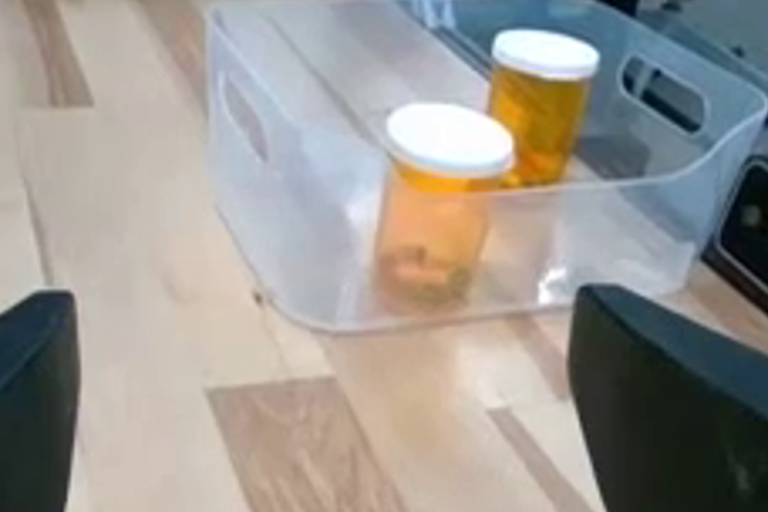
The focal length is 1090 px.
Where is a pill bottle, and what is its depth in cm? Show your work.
Pixel: (449, 149)
Edge pixels: (434, 307), (451, 106)
Span in pixels = sqrt((451 - 434)**2 + (307 - 106)**2) = 202 px
Physical span ~ 7.5 cm
Distance from the camera = focal length * physical span / span in pixels = 1090 * 7.5 / 202 = 40.5 cm
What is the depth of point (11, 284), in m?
0.41
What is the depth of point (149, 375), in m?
0.37
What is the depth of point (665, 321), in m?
0.09
